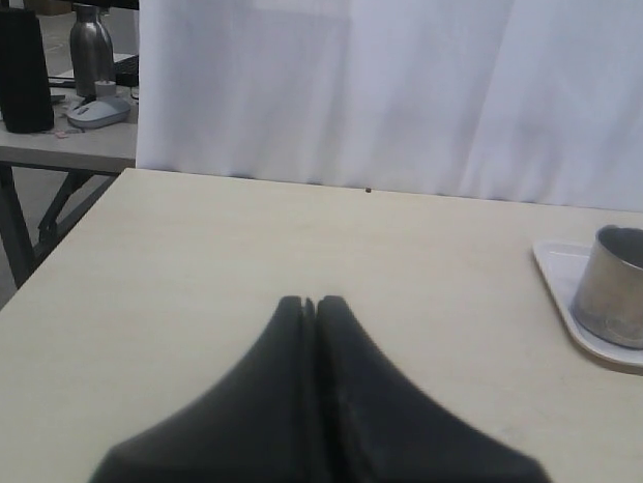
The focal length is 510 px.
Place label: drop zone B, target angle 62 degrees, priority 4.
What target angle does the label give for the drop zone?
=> The label gives a target angle of 62 degrees.
between the spot at (586,92) and the spot at (342,471) which is further from camera
=> That would be the spot at (586,92).
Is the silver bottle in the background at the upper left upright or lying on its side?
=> The silver bottle is standing upright.
Range to the spot at (264,304)?
=> About 45.5cm from the camera.
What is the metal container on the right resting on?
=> A white tray
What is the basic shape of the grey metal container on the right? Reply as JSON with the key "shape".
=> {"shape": "cylinder"}
Is the spot at pixel (250,245) in front of the spot at (60,438), as seen from the camera?
=> no
